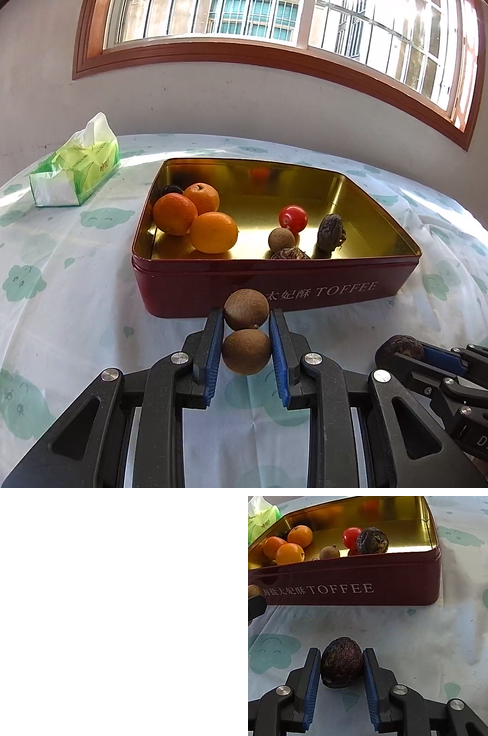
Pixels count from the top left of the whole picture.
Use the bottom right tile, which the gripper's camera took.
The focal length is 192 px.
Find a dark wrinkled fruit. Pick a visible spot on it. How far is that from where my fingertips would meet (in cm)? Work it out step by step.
Where the fingertips would meet: at (343, 658), depth: about 12.9 cm
Dark wrinkled fruit: at (341, 666), depth: about 10.5 cm
Ahead = object depth - fingertip depth = 10.5 - 12.9 = -2.4 cm
Right of the fingertips: about -0.1 cm
Down from the fingertips: about -0.2 cm
Straight-line distance = sqrt(ahead^2 + right^2 + down^2) = sqrt((-2.4)^2 + (-0.1)^2 + (-0.2)^2) = 2.4 cm
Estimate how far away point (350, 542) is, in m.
0.227
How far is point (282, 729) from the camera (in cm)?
6.0
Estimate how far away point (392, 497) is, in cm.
24.1
